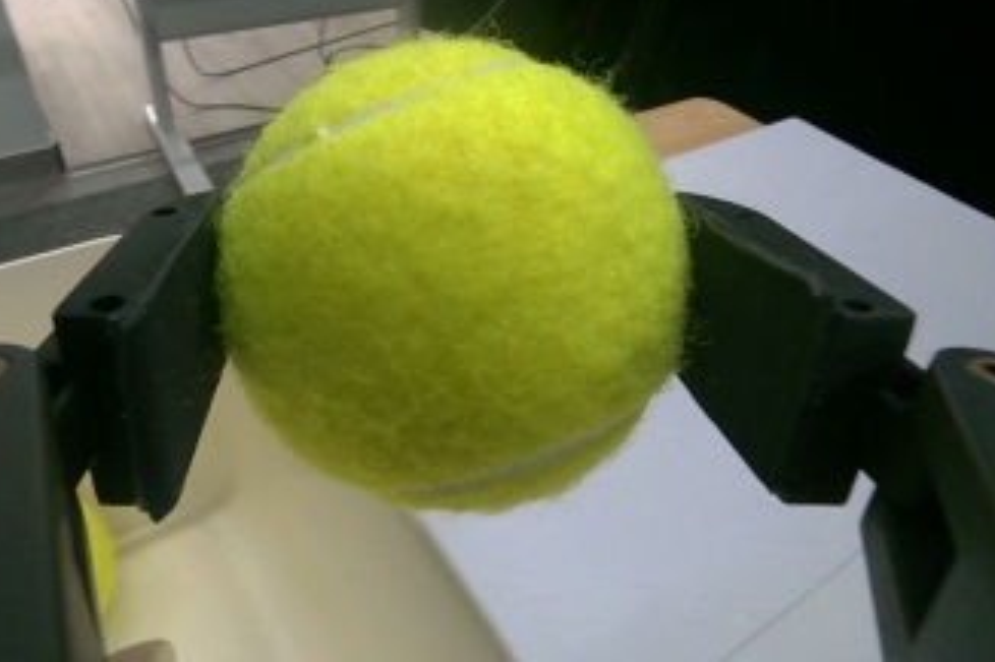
the fuzzy yellow-green tennis ball at (453, 239) grip opening: 7 centimeters.
the fuzzy yellow-green tennis ball at (453, 239) z-depth: 8 centimeters.
